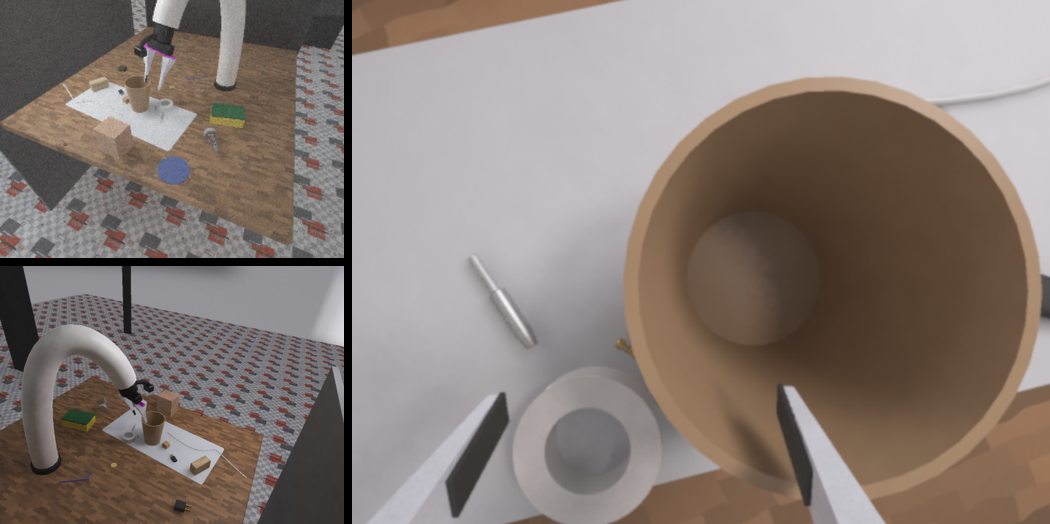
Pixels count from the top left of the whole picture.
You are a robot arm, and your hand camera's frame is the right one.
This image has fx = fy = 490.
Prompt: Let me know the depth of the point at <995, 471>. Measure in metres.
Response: 0.213

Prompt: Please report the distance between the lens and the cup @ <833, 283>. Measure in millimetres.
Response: 194

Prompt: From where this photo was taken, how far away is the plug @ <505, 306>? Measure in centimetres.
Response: 19.5

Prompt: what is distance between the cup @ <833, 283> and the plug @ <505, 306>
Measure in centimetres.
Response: 13.0

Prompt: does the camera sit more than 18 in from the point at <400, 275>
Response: no

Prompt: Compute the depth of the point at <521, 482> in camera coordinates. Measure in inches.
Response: 7.2

